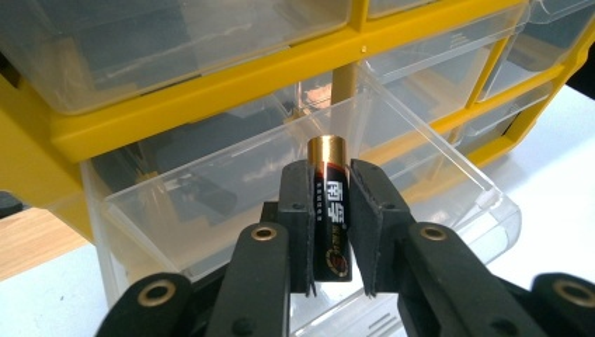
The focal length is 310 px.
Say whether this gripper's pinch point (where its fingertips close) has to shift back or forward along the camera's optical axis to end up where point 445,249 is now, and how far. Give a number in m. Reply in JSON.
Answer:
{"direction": "back", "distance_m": 0.048}

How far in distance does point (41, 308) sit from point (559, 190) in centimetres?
52.5

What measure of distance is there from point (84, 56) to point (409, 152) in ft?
0.401

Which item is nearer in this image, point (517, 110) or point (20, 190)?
point (20, 190)

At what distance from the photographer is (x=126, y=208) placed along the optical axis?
0.364 feet

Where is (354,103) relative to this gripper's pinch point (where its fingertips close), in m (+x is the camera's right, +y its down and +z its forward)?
(0.017, -0.038, 0.030)

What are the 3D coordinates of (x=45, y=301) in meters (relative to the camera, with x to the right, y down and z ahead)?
(-0.225, 0.118, 0.270)

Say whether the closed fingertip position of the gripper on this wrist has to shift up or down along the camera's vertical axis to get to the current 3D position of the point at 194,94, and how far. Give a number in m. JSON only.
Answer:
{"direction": "up", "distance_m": 0.034}

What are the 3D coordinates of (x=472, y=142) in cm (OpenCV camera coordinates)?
(18.4, -2.8, 31.9)

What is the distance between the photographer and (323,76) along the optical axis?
0.153 meters

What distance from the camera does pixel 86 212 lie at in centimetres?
11.2

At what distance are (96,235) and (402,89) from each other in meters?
0.164

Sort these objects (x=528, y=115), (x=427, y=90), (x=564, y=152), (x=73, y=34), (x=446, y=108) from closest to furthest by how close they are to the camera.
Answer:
(x=73, y=34) → (x=427, y=90) → (x=446, y=108) → (x=528, y=115) → (x=564, y=152)

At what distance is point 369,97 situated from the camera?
142 millimetres

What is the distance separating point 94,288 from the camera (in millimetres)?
275

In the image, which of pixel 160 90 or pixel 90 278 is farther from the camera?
pixel 90 278

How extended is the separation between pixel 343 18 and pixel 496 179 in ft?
1.006

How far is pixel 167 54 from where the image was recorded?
100 mm

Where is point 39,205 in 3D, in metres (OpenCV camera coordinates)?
(-0.084, 0.012, 0.099)

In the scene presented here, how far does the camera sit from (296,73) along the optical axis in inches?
4.85

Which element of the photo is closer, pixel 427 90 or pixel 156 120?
pixel 156 120

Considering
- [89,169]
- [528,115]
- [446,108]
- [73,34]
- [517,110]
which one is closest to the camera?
[73,34]

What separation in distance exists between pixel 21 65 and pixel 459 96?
237 millimetres

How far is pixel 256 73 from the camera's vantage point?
11.5 cm

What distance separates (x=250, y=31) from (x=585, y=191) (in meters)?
0.402

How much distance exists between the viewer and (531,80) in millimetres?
262

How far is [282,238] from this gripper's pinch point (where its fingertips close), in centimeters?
4.7
